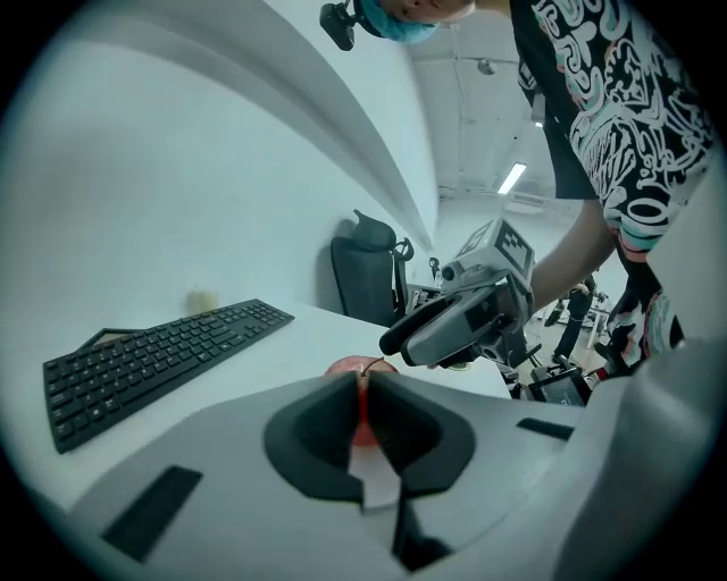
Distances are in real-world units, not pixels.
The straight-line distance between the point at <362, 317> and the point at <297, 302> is 34.2 cm.
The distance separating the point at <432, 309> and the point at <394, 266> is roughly 93.6 cm.
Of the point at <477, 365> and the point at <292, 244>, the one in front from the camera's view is the point at <477, 365>.
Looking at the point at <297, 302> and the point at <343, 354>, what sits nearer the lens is the point at <343, 354>.
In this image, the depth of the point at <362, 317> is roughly 79.5 cm.
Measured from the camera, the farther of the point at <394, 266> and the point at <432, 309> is the point at <394, 266>.
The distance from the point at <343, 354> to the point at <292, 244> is 40.7 cm.
